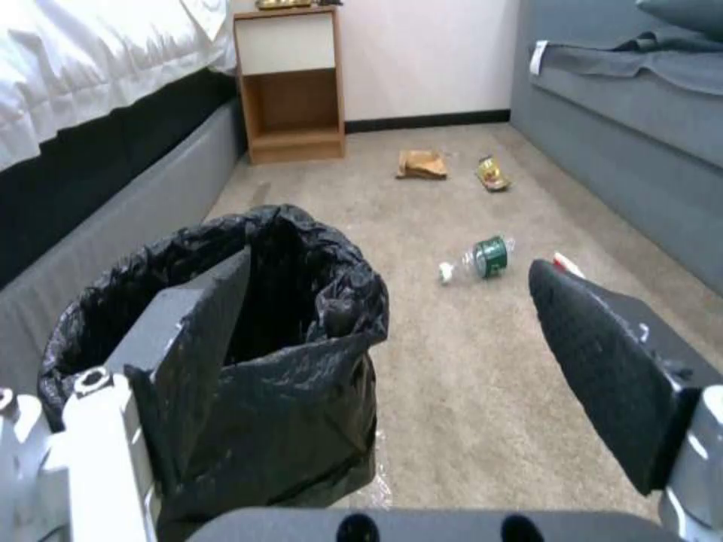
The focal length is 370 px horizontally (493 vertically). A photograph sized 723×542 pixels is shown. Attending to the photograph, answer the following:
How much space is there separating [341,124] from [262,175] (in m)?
0.36

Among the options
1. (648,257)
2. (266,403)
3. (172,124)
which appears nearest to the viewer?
(266,403)

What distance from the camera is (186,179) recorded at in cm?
105.6

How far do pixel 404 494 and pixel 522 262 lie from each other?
22.85 inches

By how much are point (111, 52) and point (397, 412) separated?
740 millimetres

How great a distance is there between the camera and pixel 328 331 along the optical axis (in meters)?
0.28

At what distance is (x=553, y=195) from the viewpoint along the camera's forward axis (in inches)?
46.94

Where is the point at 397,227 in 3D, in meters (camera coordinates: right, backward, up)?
(0.104, -1.075, 0.093)

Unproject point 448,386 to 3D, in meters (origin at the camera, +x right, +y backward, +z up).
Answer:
(0.149, -0.633, -0.149)

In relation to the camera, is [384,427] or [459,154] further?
[459,154]

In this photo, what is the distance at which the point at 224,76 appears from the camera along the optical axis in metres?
1.50

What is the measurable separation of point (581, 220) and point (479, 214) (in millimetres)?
279

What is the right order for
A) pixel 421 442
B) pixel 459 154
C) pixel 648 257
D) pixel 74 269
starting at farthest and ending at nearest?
pixel 459 154 > pixel 648 257 > pixel 74 269 > pixel 421 442

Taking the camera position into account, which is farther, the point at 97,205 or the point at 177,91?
the point at 177,91

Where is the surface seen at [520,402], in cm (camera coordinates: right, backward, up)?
(25.9, -60.2, -16.2)

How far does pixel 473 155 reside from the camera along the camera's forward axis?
1503 mm

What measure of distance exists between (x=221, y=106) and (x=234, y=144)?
0.12 metres

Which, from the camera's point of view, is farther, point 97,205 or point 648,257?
point 648,257

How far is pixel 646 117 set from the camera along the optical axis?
0.89m

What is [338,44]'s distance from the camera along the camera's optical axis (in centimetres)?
145.7

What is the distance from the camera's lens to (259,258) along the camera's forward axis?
1.446 feet

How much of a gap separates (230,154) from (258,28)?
1.218ft

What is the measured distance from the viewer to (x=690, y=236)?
2.639ft
